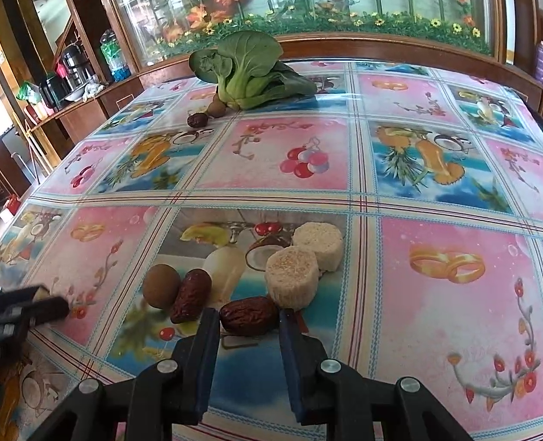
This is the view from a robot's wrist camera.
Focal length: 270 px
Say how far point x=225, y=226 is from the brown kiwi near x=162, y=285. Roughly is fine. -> roughly 0.06 meters
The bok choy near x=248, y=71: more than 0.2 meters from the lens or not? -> yes
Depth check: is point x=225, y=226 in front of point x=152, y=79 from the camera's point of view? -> yes
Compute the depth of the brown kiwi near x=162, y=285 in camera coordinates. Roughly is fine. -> Estimated at 0.13 meters.
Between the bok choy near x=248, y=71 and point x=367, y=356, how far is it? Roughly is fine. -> roughly 0.30 meters
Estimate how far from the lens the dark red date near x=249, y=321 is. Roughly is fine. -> Approximately 0.11 meters.
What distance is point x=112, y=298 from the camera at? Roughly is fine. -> It's roughly 0.14 meters from the lens.
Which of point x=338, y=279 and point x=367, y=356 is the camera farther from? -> The more distant is point x=338, y=279.
